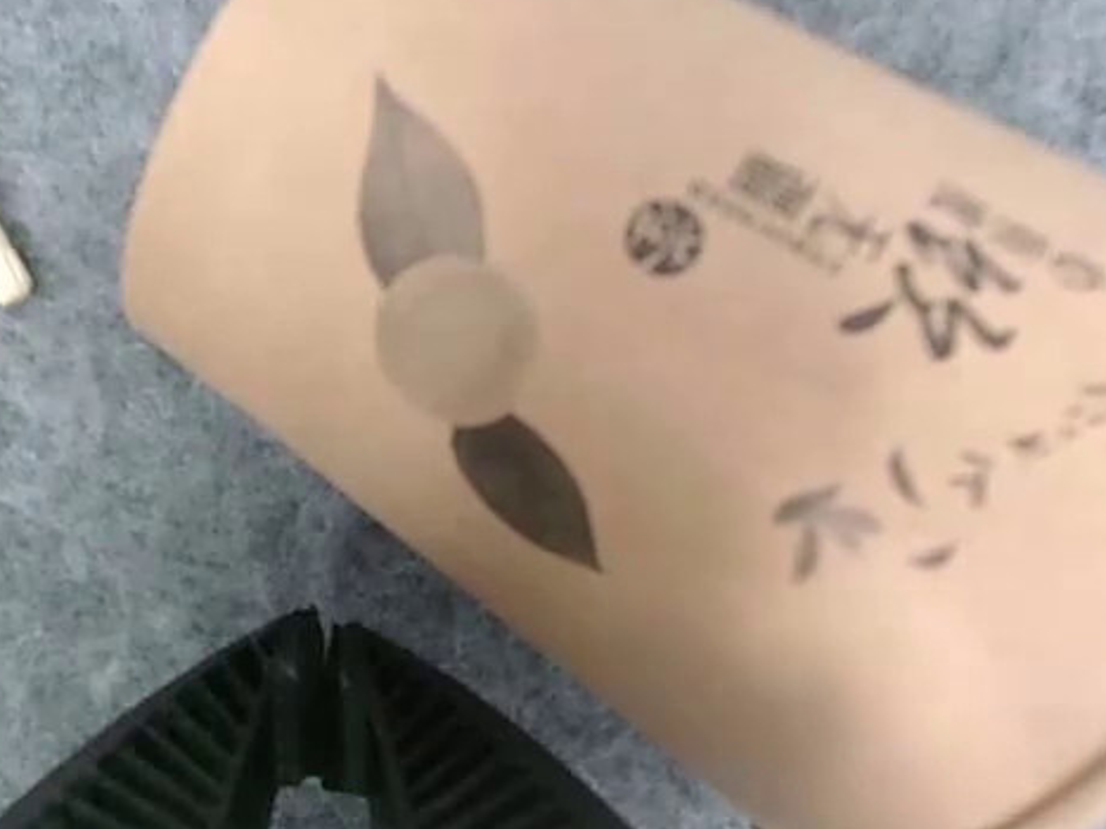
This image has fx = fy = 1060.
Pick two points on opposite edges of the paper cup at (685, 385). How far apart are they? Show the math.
True span ≈ 5.7 cm
Edge pixels: (555, 660), (845, 52)
Apparent span = √((845 − 555)² + (660 − 52)²) = 674 px
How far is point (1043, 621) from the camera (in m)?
0.075
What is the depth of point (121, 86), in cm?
13.4
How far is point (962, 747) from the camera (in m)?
0.078
